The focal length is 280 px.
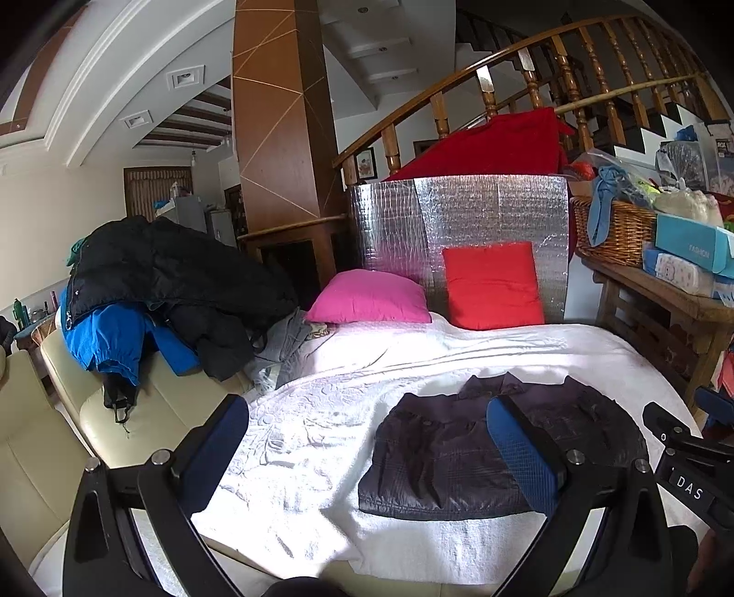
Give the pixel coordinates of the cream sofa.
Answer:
(74, 412)

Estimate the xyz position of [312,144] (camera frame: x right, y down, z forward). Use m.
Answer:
(-0.227, -0.733, 1.032)

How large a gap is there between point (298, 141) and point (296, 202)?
27.7cm

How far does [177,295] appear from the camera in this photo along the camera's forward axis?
0.585 metres

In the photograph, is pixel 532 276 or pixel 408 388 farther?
pixel 532 276

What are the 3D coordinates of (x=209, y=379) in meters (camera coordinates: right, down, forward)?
(-0.444, 0.181, 0.701)

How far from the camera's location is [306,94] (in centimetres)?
94.5

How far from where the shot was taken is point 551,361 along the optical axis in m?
0.680

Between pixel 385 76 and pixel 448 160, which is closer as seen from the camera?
pixel 448 160

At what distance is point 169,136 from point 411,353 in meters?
4.742

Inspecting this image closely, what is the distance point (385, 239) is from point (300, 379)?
76.9 cm

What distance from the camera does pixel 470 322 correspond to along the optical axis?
104.1cm

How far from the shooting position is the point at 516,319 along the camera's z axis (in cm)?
99.1

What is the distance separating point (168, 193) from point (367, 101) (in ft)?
12.034

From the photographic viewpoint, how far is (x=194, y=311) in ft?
2.076

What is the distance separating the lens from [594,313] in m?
1.122

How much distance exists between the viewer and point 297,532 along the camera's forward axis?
0.365m

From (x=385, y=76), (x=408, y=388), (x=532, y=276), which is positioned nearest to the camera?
(x=408, y=388)
